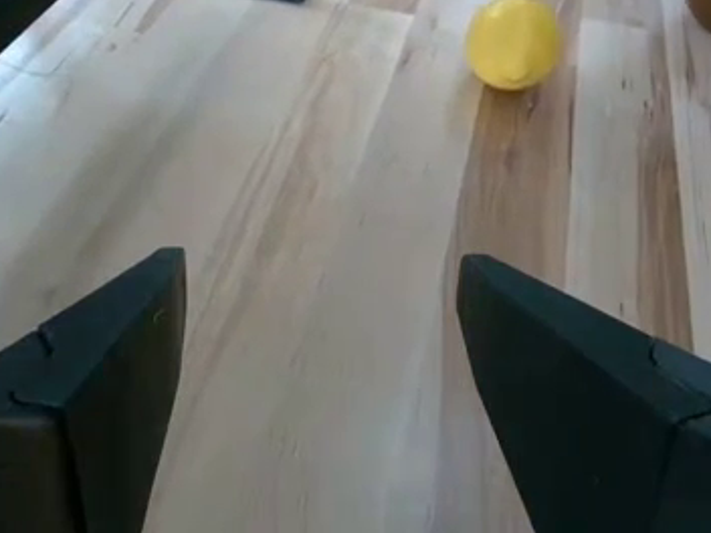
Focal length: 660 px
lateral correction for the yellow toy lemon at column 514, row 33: right
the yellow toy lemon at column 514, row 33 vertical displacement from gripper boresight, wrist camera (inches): 0.7 up
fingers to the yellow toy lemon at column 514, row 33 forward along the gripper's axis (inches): 8.2
